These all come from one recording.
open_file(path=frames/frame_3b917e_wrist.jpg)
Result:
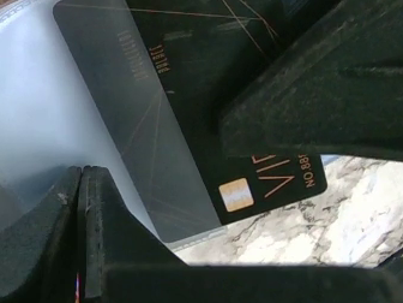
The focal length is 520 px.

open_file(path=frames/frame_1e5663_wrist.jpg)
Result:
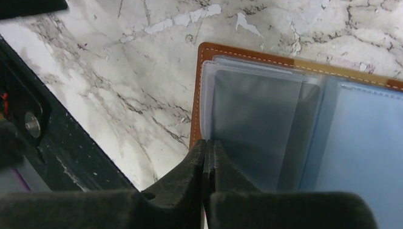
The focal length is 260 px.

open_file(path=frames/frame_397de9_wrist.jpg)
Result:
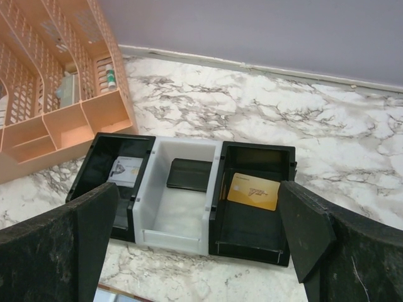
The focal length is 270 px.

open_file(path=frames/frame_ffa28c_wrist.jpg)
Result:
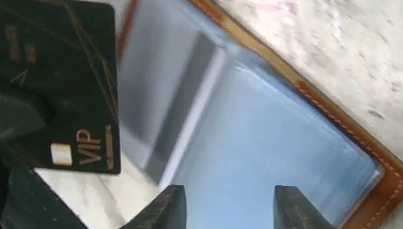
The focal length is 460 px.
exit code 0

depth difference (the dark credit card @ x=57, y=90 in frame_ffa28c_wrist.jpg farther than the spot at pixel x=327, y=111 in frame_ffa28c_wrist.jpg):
1.1 inches.
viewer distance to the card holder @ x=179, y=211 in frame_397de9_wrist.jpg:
19.4 inches.
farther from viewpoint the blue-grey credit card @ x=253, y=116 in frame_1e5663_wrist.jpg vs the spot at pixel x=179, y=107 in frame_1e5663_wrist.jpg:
The spot at pixel x=179, y=107 in frame_1e5663_wrist.jpg.
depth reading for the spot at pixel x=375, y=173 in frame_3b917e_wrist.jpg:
9.0 inches.
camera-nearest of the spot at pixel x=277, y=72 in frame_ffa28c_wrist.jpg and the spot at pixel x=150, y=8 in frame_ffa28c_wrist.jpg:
The spot at pixel x=277, y=72 in frame_ffa28c_wrist.jpg.
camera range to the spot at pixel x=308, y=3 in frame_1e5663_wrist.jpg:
4.9 inches.
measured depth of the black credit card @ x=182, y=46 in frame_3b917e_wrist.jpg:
5.3 inches.
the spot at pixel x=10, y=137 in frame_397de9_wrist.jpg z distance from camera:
22.0 inches.
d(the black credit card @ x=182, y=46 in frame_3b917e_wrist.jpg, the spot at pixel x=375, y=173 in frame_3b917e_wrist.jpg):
4.9 inches.
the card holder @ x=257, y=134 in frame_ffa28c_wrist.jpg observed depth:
7.4 inches.
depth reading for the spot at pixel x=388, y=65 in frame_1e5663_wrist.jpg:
4.4 inches.
